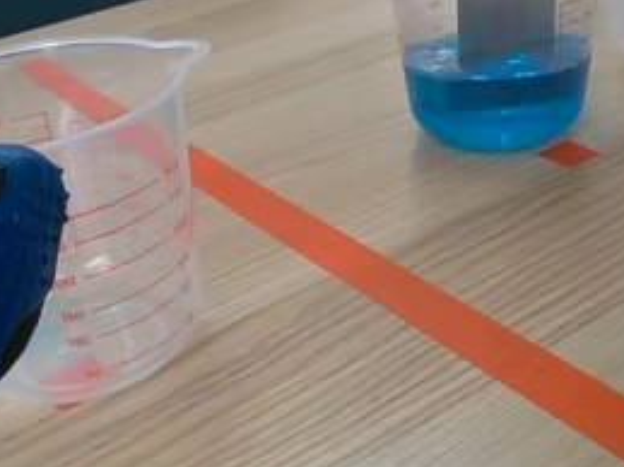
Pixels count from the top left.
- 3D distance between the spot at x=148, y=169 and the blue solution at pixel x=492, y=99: 17.3 cm.
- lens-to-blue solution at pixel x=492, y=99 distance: 37.5 cm.
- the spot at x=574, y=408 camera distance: 25.4 cm.
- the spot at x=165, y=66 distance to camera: 28.5 cm.
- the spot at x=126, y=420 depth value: 27.3 cm.
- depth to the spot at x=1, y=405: 28.5 cm.
